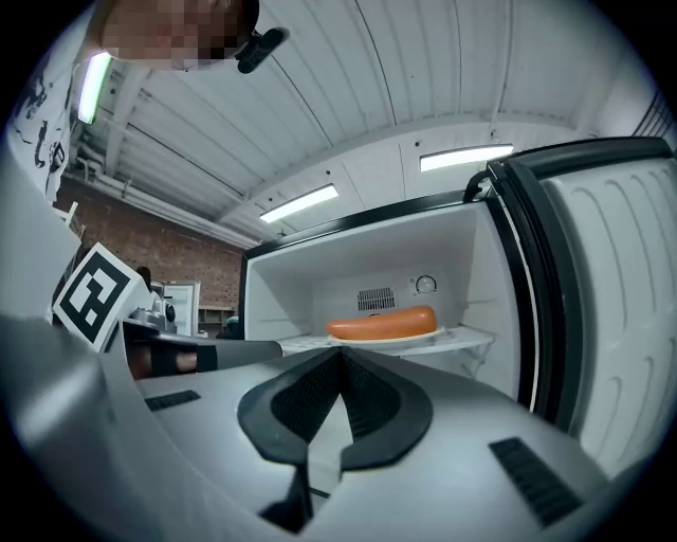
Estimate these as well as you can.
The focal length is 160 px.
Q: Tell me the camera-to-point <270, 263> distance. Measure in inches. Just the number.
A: 10.0
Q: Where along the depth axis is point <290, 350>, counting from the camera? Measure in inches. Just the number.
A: 8.9
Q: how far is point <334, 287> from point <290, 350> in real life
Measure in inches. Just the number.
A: 7.7
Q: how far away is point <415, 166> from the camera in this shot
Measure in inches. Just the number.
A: 65.1
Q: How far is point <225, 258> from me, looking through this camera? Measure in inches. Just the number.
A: 97.2
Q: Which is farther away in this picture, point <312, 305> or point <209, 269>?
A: point <209, 269>
